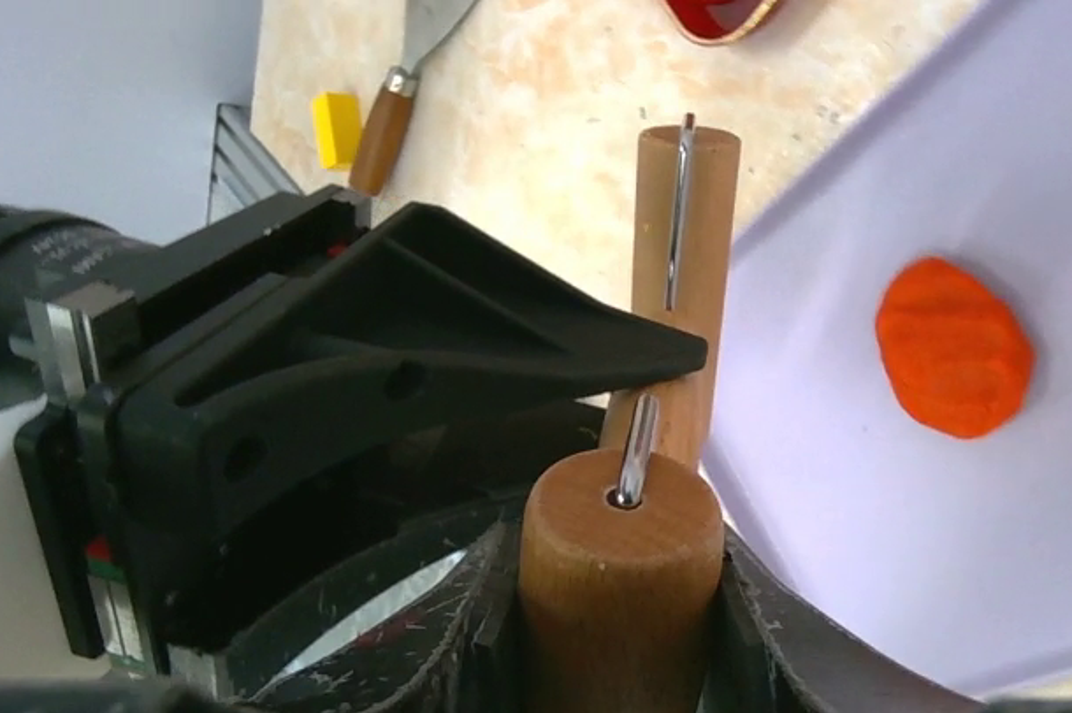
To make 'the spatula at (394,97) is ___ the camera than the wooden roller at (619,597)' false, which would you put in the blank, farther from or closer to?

Closer to

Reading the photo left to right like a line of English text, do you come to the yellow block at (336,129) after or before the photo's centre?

Before

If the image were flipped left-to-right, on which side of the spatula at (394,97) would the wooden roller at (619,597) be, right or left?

Left

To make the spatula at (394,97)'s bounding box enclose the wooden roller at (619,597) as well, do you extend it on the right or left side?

Right

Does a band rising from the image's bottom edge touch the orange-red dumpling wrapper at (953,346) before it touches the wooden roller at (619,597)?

No

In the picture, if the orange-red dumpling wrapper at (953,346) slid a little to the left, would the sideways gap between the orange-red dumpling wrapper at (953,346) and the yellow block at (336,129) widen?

No

